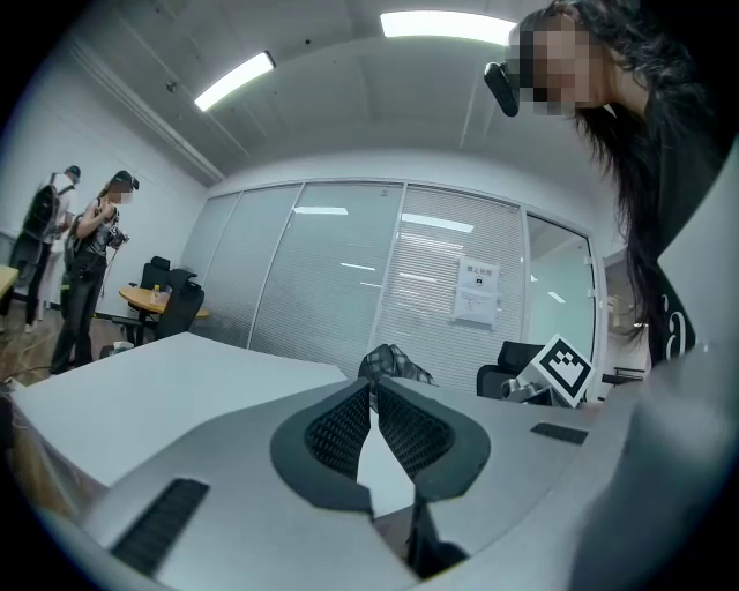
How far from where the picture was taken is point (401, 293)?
1208 mm

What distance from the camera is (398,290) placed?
1216mm

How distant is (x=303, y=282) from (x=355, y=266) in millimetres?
448

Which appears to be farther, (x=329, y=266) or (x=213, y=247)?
(x=213, y=247)

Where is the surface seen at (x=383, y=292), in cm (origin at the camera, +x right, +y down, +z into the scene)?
(9.3, -2.2, 122.9)

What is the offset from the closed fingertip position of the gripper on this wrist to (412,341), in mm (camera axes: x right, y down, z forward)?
(273, 252, 1023)

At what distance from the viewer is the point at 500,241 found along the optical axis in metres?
1.150

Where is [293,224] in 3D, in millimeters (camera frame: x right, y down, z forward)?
(-723, -671, 1494)

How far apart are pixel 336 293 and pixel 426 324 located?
68.6 cm

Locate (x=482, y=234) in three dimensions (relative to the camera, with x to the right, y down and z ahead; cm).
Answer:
(86.7, -47.6, 118.7)

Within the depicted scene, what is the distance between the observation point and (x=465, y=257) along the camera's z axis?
3.832ft

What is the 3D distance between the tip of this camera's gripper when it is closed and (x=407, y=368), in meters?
0.070

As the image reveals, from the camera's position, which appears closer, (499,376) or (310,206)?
(499,376)

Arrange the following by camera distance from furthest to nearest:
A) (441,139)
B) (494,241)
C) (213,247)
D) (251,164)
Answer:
(251,164) → (213,247) → (441,139) → (494,241)

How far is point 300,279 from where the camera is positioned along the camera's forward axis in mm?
1366

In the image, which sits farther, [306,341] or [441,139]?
[441,139]

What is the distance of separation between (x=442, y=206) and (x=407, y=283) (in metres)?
0.739

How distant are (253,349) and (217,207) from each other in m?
2.069

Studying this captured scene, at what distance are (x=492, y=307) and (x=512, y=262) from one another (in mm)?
408

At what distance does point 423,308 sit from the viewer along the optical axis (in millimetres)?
1162

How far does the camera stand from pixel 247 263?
4.930ft

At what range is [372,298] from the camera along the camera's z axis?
1240 mm

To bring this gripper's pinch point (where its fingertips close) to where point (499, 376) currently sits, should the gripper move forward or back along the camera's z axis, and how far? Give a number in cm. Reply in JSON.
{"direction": "forward", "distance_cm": 60.9}

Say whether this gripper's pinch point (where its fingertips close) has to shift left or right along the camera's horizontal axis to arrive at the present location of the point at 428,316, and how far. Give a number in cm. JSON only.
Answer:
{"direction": "right", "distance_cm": 38.6}

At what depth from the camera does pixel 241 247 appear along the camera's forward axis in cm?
155.9

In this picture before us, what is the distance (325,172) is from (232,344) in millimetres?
1937

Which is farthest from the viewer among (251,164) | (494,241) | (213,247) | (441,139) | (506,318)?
(251,164)
